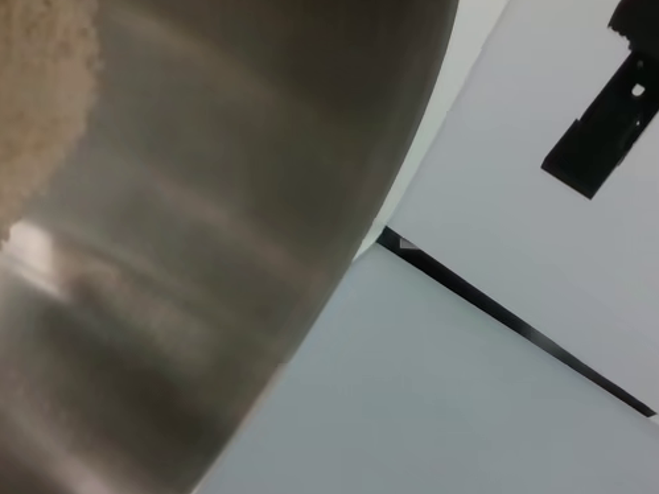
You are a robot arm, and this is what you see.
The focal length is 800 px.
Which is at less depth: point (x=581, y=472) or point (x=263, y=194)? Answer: Point (x=263, y=194).
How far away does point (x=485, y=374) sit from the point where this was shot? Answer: ~73.7 centimeters.
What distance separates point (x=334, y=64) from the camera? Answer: ~19.1 centimeters.
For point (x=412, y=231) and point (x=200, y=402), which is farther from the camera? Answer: Point (x=412, y=231).
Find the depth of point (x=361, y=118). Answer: ~19.8 centimeters.
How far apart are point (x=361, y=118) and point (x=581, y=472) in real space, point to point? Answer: ~57.2 centimeters.
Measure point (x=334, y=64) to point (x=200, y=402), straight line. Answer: ~10.9 centimeters.
